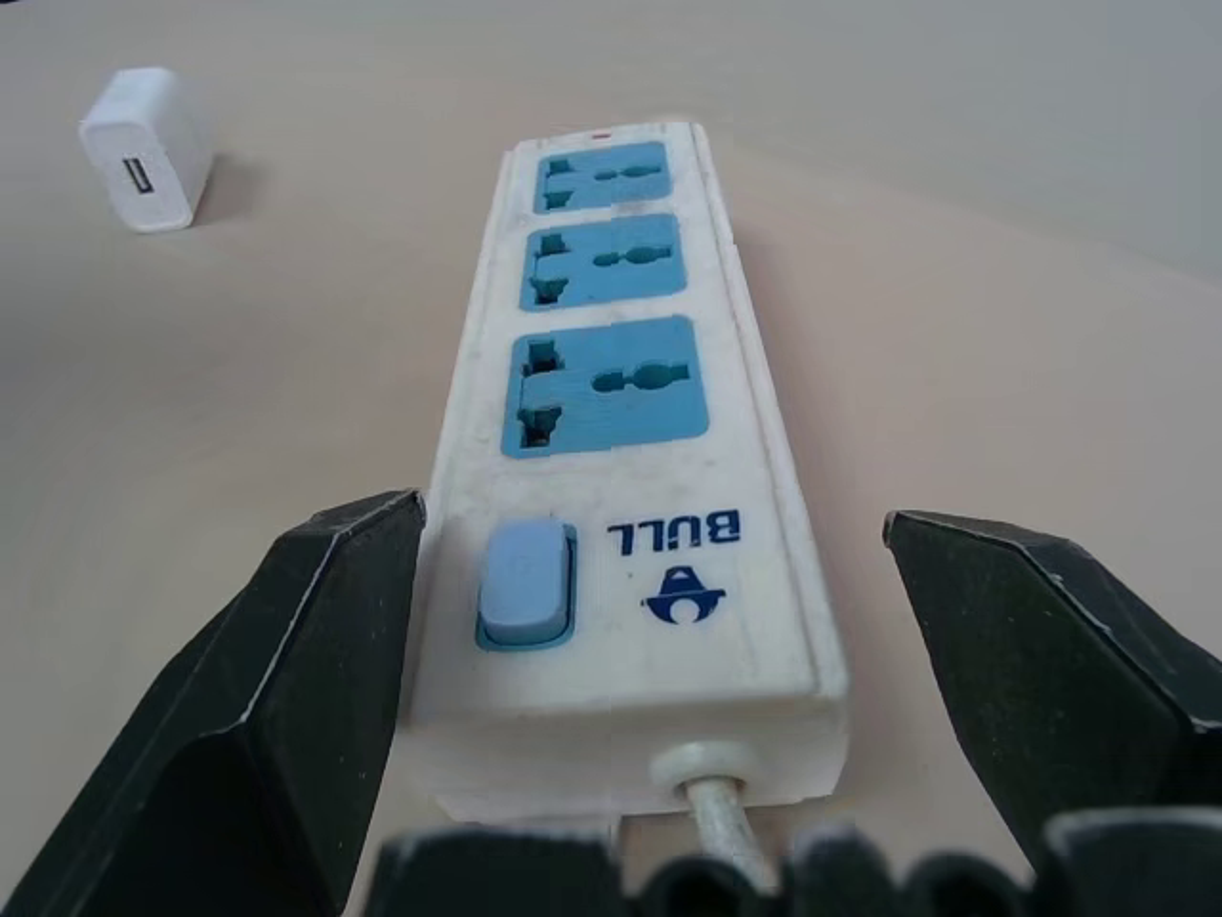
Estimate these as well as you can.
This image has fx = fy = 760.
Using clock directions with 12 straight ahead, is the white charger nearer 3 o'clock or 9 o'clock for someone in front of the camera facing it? 3 o'clock
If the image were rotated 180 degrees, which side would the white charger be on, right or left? Right
